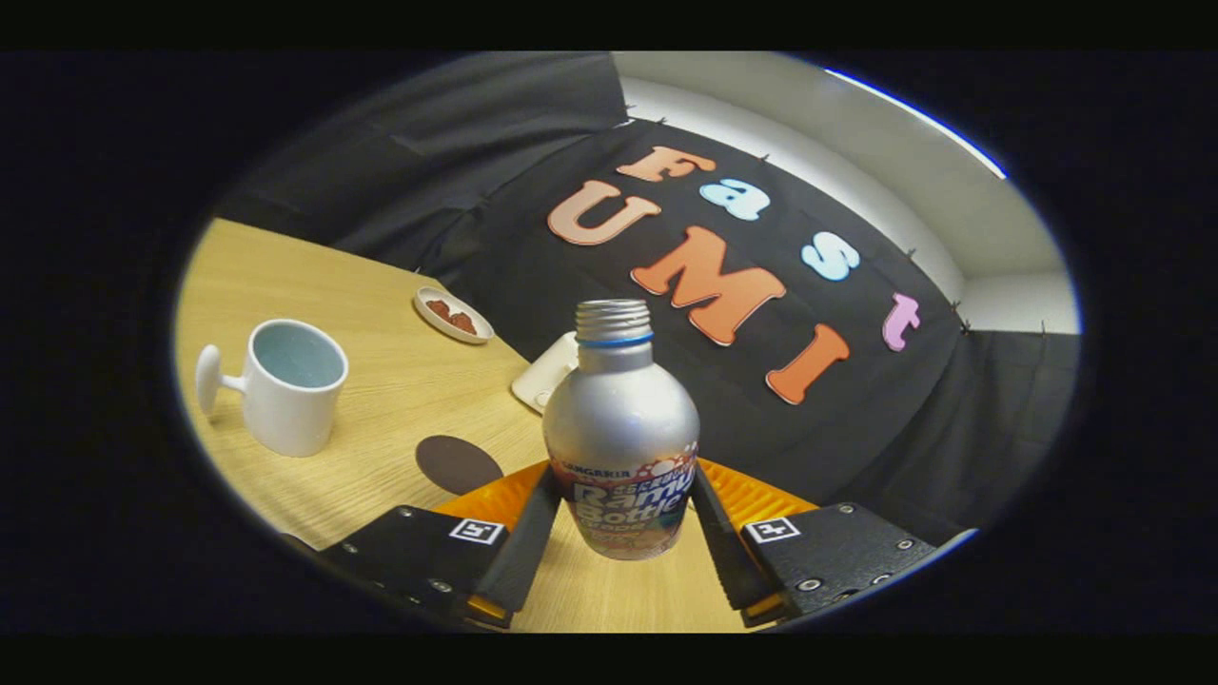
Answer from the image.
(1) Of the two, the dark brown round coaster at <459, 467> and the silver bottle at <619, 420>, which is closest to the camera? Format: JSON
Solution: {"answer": "silver bottle"}
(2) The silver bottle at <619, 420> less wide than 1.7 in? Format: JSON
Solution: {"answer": false}
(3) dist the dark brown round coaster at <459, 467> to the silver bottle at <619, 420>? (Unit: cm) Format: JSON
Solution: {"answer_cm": 24}
